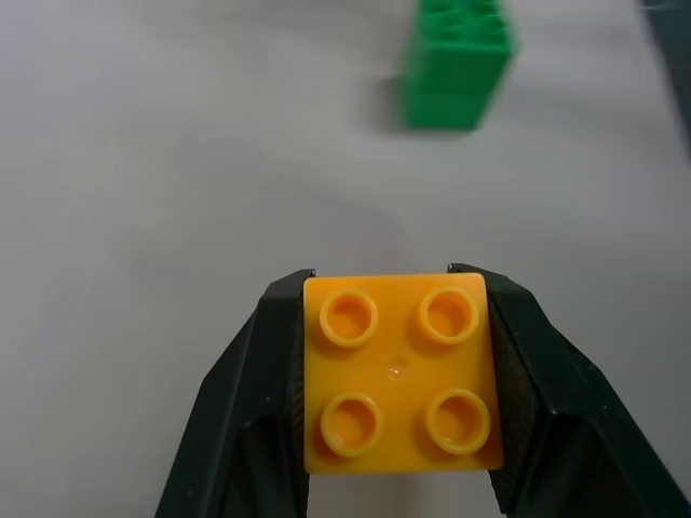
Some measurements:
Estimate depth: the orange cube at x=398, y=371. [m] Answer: 0.073 m
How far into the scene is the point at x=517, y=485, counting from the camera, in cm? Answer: 6.5 cm
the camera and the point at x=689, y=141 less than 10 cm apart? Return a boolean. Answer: False
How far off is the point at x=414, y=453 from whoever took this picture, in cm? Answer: 7.0 cm
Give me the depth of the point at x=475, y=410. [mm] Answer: 70 mm
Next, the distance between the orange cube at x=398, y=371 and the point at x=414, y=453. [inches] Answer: 0.5 in
